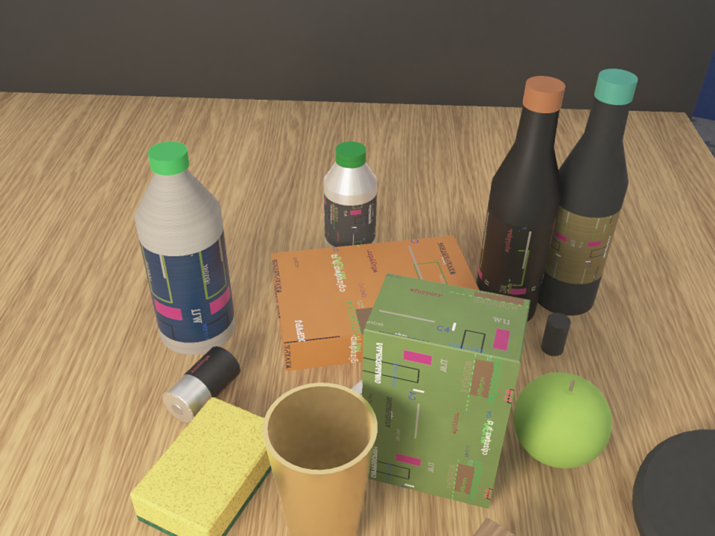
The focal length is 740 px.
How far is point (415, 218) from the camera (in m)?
0.83
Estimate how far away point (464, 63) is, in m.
1.01
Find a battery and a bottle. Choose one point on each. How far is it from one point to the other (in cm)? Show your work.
Battery: at (201, 383), depth ≈ 59.7 cm
Bottle: at (590, 200), depth ≈ 62.7 cm
Gap in the image plane ≈ 35.7 cm
Depth gap = 62.7 - 59.7 = 3.0 cm
Total distance = √(gap in the image plane² + depth gap²) = √(35.7² + 3.0²) = 35.8 cm
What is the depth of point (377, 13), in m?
0.97
